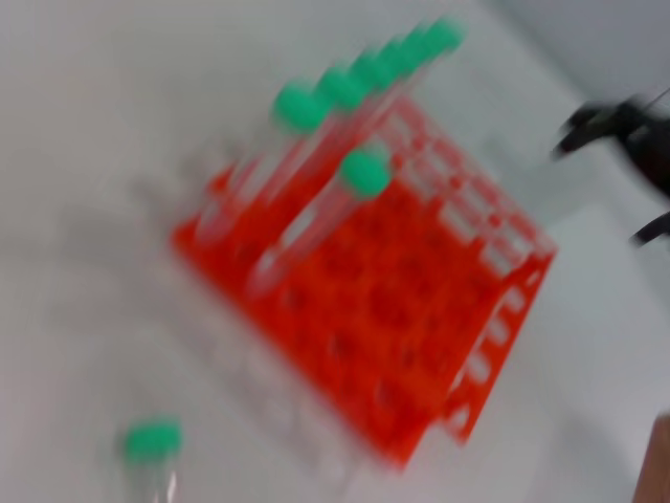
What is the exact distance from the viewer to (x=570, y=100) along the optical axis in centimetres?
87.0

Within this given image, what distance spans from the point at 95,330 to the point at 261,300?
85mm

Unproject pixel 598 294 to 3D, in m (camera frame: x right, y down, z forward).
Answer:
(0.254, 0.038, 0.604)

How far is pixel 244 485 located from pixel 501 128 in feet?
1.743

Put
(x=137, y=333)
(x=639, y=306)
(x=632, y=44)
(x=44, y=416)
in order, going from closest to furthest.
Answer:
1. (x=44, y=416)
2. (x=137, y=333)
3. (x=639, y=306)
4. (x=632, y=44)

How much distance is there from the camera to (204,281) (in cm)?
33.8

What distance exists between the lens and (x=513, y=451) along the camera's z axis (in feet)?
1.341

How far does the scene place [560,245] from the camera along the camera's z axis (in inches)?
24.24

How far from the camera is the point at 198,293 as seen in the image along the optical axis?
1.088 feet

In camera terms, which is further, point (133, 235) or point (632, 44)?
point (632, 44)

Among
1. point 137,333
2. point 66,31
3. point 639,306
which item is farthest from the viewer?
point 639,306

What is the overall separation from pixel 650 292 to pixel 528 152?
196 millimetres

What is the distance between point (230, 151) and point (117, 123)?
0.073 metres

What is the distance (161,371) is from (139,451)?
0.126 ft

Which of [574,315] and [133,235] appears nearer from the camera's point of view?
[133,235]

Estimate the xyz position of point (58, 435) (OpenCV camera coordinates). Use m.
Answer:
(-0.106, 0.071, 0.252)

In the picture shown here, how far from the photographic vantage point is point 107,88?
1.258 feet

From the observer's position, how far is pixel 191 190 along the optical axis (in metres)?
0.373

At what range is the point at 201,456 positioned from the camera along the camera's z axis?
0.282 metres

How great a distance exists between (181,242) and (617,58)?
702 mm

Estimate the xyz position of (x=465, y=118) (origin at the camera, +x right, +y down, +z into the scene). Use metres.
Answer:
(0.141, -0.139, 0.659)

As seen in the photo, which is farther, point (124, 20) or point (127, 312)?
point (124, 20)

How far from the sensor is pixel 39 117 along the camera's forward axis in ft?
1.118
